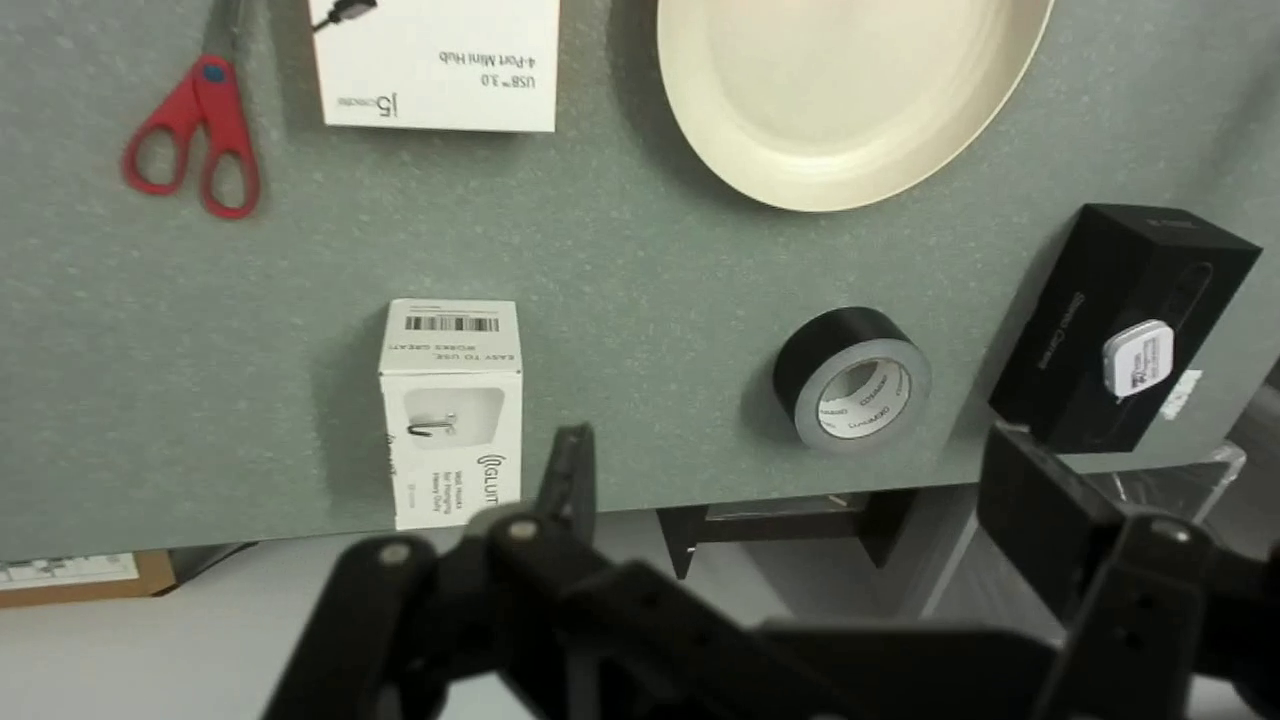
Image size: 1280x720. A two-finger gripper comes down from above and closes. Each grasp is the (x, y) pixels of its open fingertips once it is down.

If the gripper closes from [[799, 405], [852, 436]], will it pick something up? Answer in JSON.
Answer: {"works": false, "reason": "finger_hits_object"}

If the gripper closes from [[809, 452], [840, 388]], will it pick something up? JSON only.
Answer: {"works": true}

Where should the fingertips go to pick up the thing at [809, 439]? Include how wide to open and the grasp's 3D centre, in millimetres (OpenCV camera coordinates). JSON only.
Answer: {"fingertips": [[765, 420], [833, 393]], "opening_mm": 62, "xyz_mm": [132, 37, 621]}

